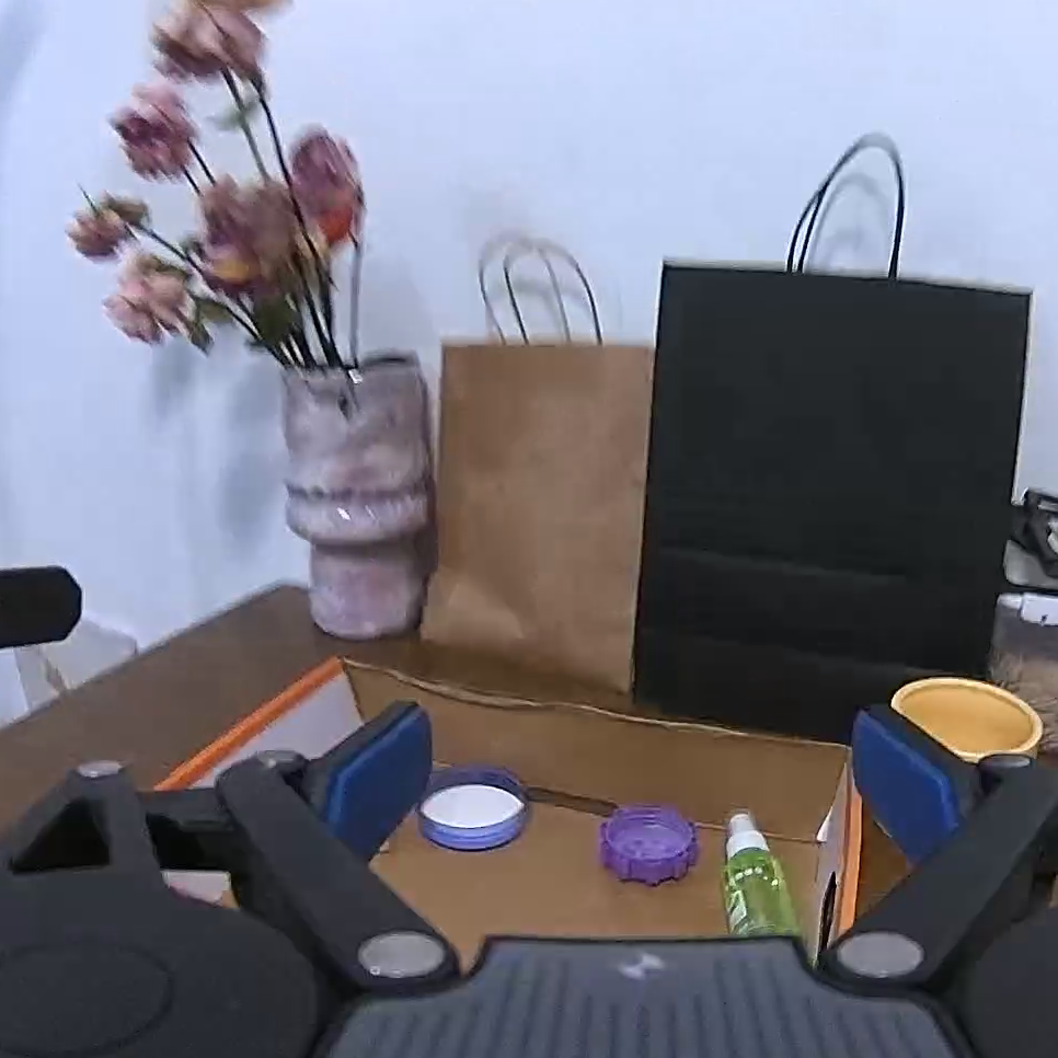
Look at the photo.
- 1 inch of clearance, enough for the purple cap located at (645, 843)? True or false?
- False.
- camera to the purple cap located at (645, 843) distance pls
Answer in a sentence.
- That's 16.3 inches.
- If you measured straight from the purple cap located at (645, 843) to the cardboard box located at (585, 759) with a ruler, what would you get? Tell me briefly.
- Close to 2.9 inches.
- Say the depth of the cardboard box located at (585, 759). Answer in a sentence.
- It's roughly 18.5 inches from the lens.
